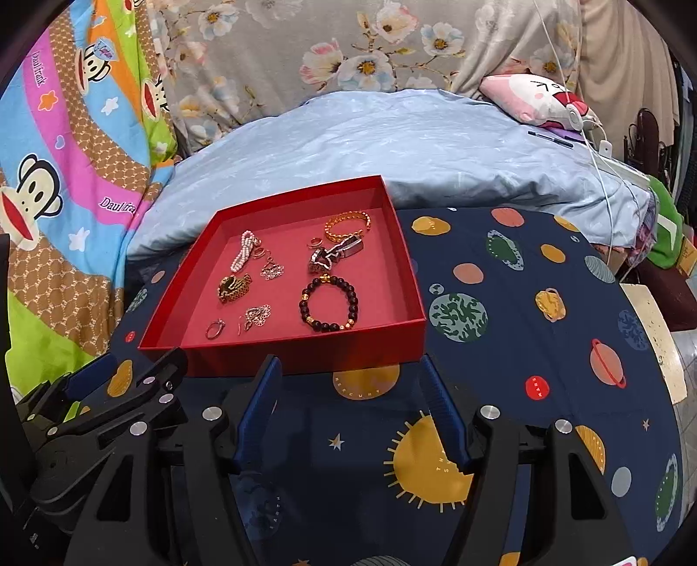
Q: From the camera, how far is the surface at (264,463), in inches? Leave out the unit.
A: 6.0
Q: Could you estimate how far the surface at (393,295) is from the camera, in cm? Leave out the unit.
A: 24.2
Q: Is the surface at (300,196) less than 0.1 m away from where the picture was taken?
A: No.
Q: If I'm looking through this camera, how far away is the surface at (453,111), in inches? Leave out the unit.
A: 27.0
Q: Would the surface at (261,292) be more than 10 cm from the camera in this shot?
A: Yes.
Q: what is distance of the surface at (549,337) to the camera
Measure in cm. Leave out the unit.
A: 17.9
